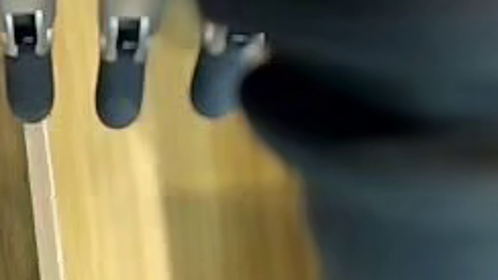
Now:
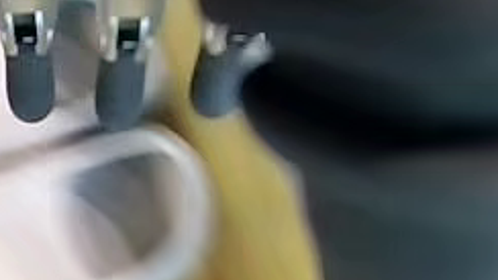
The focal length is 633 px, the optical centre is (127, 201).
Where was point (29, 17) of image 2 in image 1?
on the gripper
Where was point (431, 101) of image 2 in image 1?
on the gripper
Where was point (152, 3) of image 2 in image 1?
on the gripper
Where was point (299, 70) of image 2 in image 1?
on the gripper
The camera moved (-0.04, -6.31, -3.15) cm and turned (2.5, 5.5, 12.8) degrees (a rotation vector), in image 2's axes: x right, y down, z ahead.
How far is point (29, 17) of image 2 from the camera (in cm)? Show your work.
Same point in image 1: it moves with the camera, so can't triangulate
Estimated depth ≈ 14.9 cm
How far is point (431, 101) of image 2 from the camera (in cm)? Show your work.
Same point in image 1: it moves with the camera, so can't triangulate
Estimated depth ≈ 6.5 cm
